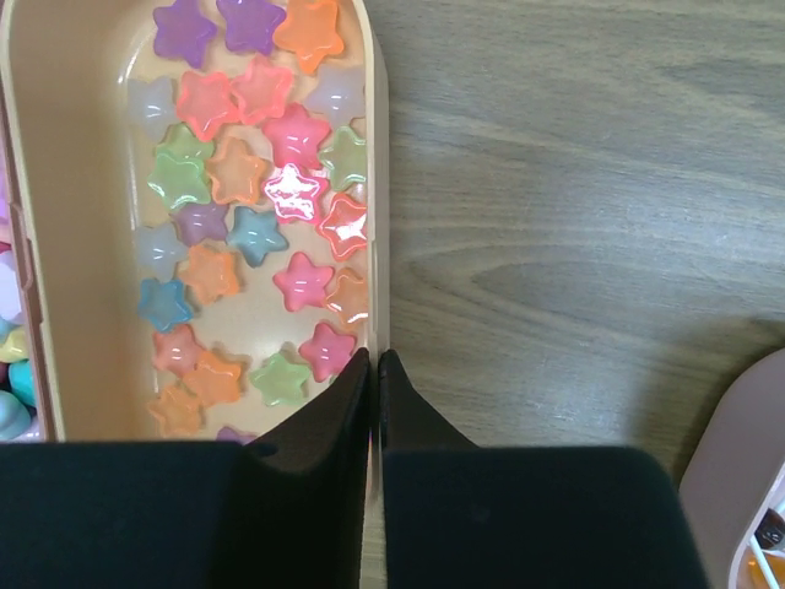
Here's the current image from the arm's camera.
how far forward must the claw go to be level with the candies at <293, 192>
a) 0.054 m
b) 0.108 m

a) 0.054 m

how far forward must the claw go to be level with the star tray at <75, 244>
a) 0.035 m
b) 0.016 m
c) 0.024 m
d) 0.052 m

a) 0.035 m

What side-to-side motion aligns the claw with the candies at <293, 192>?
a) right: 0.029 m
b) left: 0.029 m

b) left: 0.029 m

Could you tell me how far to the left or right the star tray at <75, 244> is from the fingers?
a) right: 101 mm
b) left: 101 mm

b) left: 101 mm

